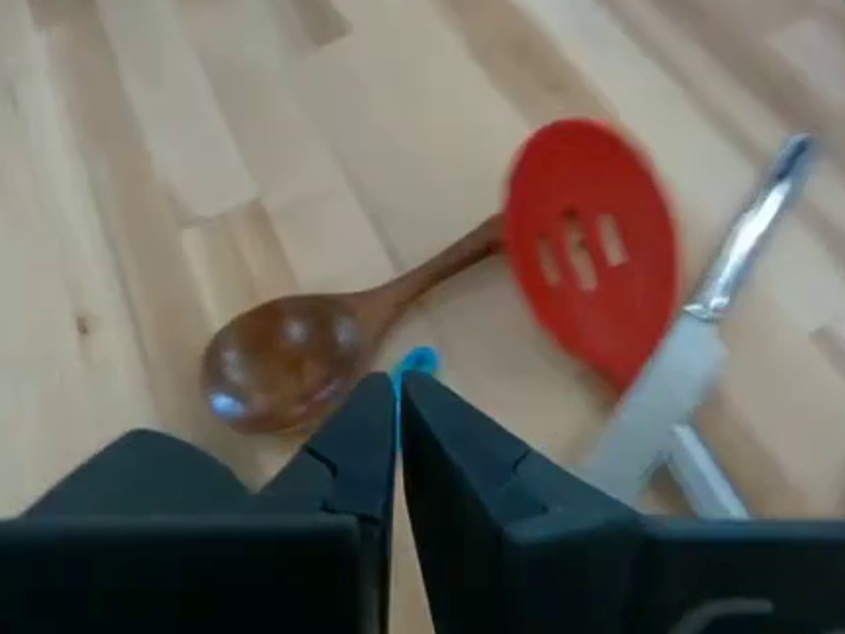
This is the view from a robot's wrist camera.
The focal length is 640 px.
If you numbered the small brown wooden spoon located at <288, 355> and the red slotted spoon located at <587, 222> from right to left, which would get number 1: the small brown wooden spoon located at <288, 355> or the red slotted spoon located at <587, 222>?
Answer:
the red slotted spoon
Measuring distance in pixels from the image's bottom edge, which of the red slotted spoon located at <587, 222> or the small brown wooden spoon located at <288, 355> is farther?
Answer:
the red slotted spoon
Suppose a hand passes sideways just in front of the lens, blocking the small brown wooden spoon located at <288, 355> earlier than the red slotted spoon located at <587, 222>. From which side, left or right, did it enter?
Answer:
left
